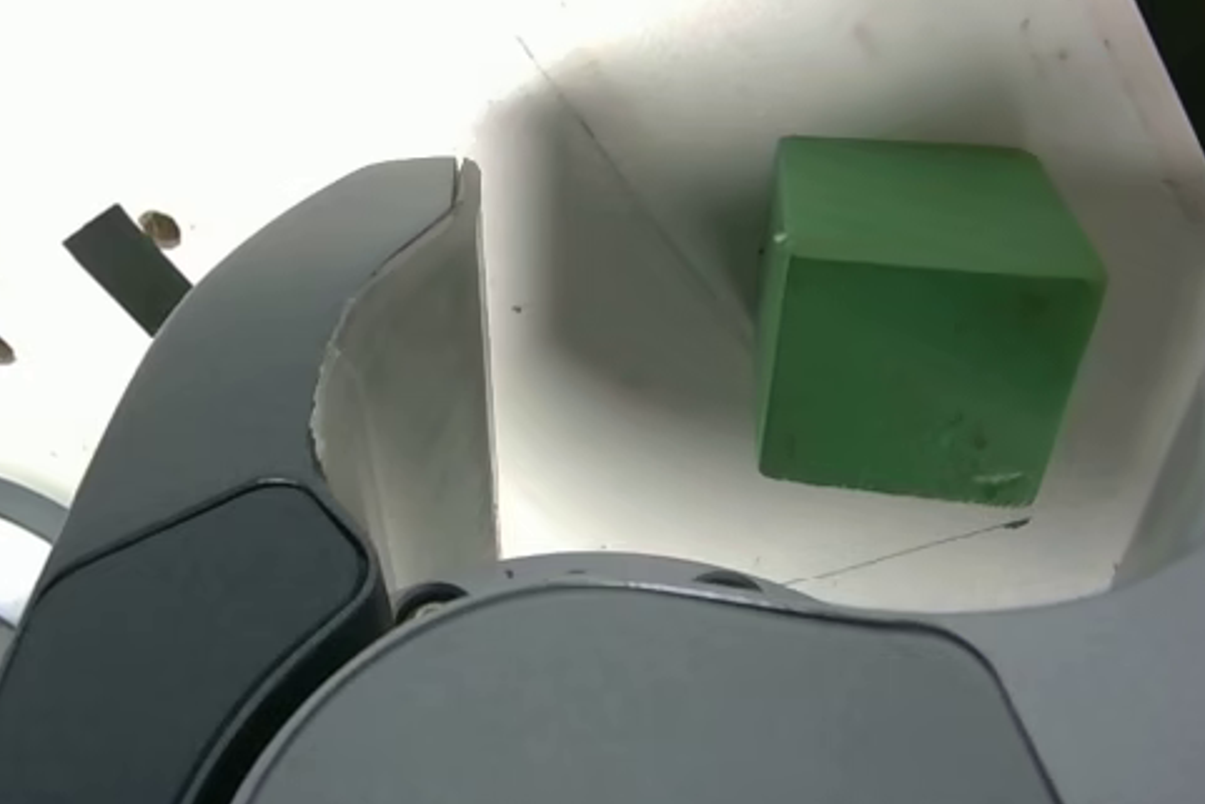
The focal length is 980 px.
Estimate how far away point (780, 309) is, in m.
0.134
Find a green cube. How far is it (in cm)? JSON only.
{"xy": [918, 321], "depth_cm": 13.0}
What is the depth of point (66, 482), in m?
0.254
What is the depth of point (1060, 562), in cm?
19.4
